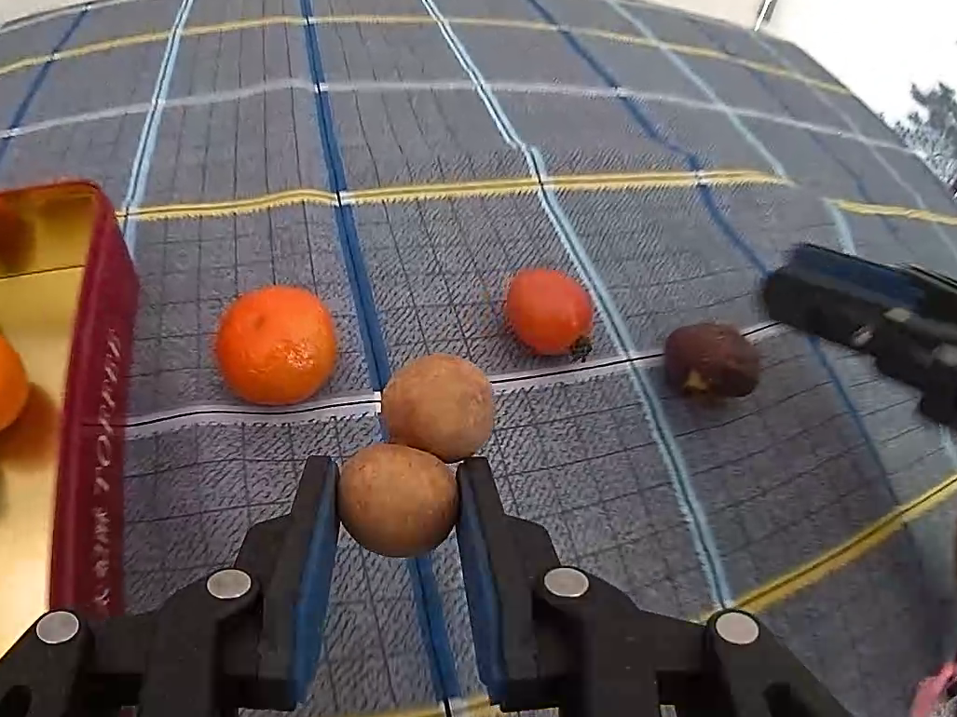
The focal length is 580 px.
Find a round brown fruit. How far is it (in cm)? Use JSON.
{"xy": [400, 500], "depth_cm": 10.5}
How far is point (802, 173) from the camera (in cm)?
33.9
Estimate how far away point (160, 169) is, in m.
0.273
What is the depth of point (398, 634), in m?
0.153
